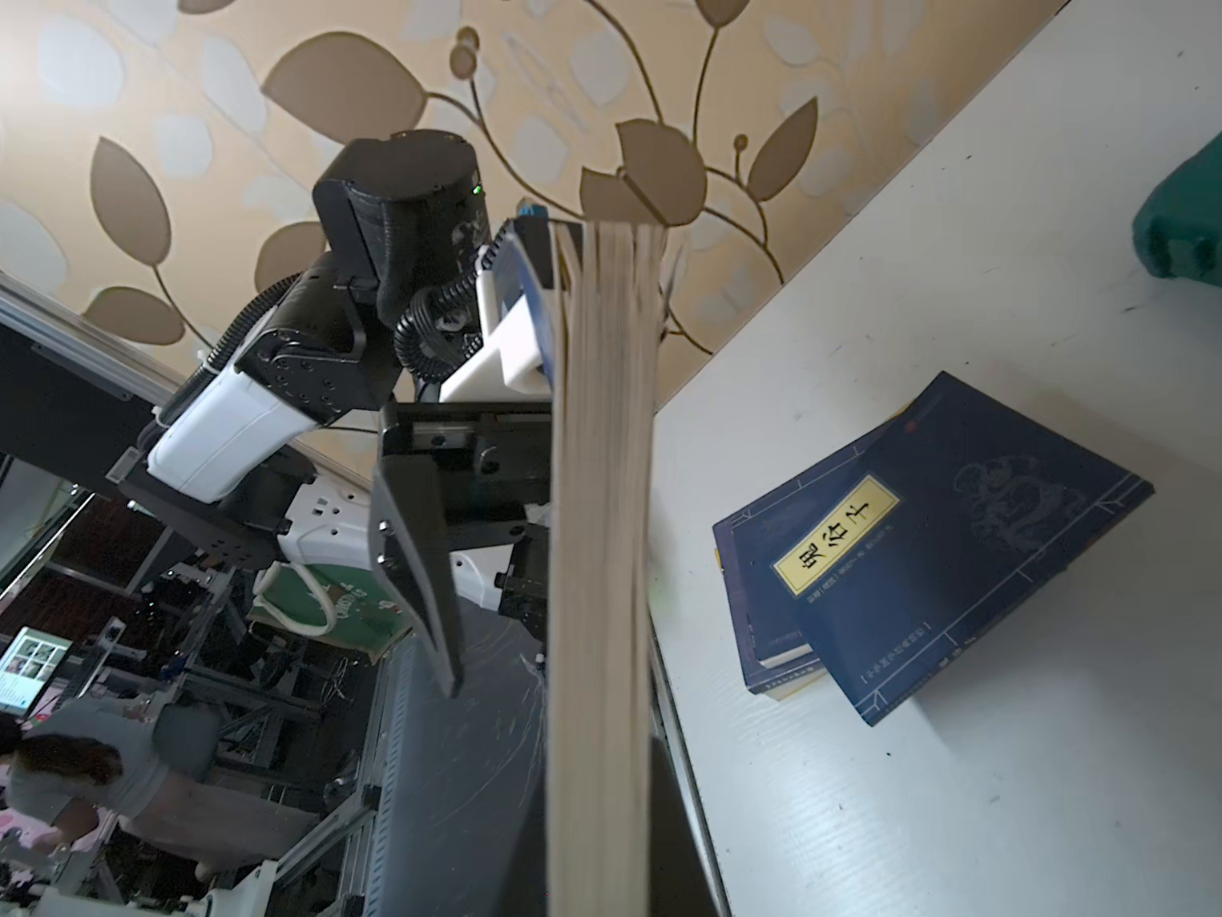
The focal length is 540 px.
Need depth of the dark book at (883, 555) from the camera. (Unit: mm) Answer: Its depth is about 354 millimetres.
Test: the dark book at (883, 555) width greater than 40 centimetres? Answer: no
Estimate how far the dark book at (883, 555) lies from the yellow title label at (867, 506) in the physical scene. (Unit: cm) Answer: ~4.0 centimetres
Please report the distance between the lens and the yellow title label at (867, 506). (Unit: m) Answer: 0.381 metres.
